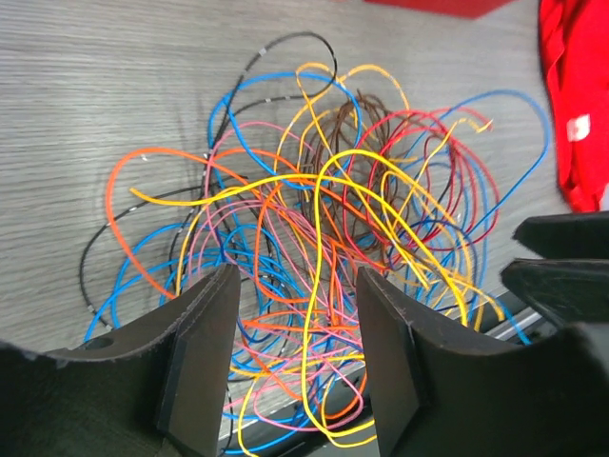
front-most of the surface at (308,298), the surface at (91,354) - the surface at (91,354)
camera-to-surface at (302,205) distance - 0.255m
the surface at (314,232) depth value - 0.257m
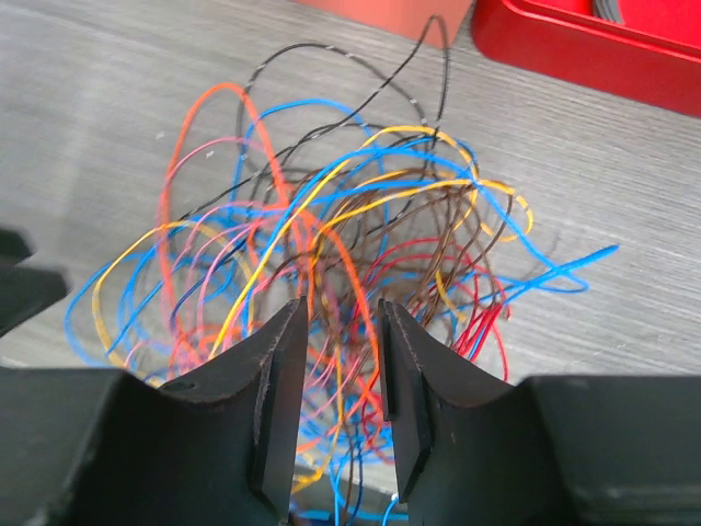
front-most of the surface at (617,297), the surface at (282,318) - the surface at (282,318)
camera-to-surface at (92,224) distance - 0.276m
the surface at (259,79) depth value - 0.270m
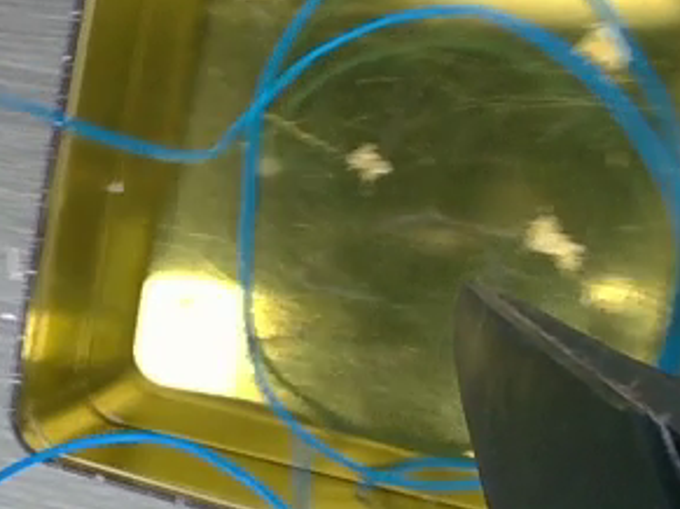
camera-to-surface at (57,391) distance - 0.253m
the surface at (300,293) depth value - 0.278m
